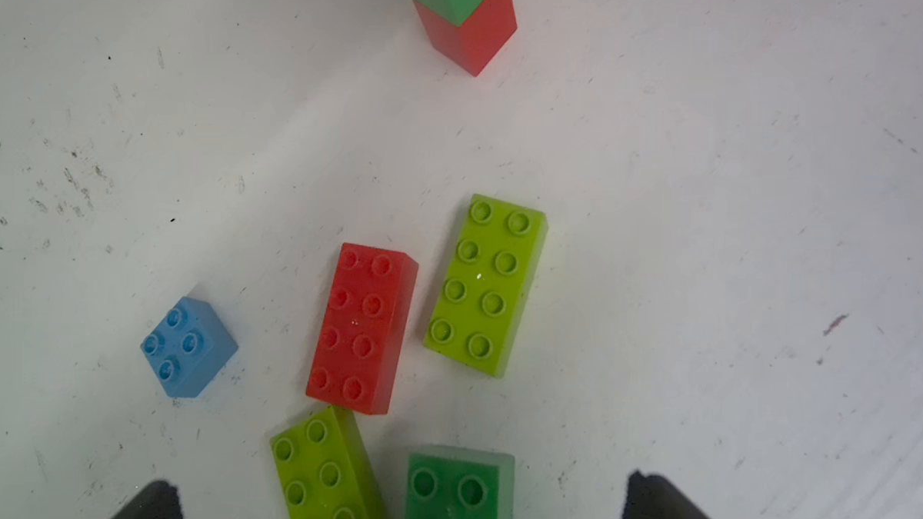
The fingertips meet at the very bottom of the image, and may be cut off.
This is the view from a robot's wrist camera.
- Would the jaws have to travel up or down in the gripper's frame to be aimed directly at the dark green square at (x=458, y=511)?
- Down.
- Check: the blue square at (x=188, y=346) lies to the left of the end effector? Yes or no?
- Yes.
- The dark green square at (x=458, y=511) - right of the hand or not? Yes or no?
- Yes.
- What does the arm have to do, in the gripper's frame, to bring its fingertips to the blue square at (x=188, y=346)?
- Left by 10.4 centimeters, down by 7.5 centimeters and forward by 12.8 centimeters.
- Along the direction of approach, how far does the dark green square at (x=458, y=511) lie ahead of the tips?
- 4.7 centimeters.
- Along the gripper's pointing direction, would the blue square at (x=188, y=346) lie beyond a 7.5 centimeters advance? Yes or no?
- Yes.
